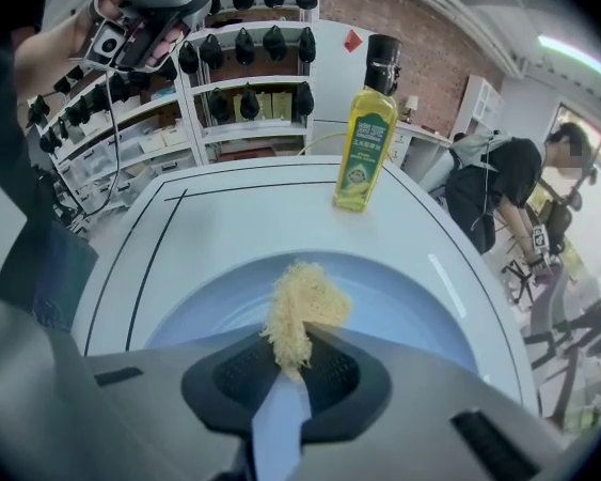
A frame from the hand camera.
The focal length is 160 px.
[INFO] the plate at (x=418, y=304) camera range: 11 cm
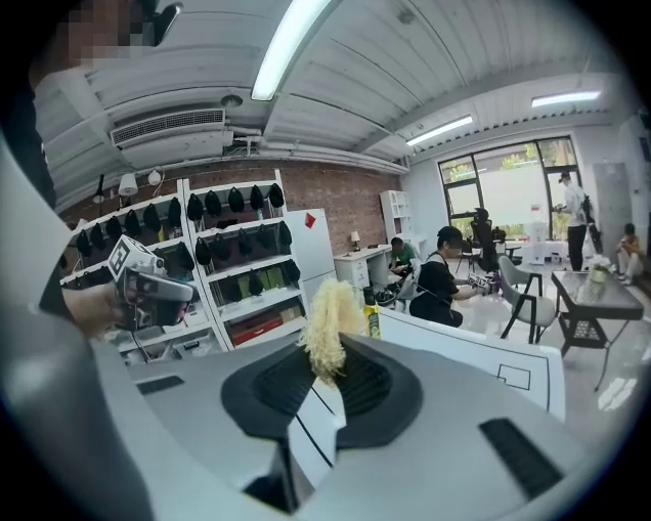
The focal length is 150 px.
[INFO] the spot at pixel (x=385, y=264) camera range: 270 cm
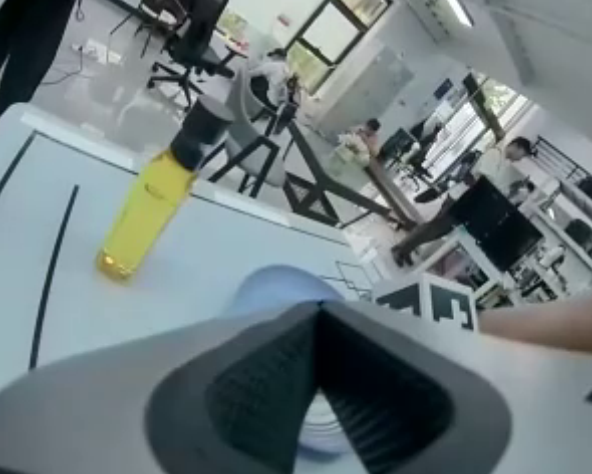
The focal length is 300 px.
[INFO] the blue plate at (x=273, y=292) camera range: 43 cm
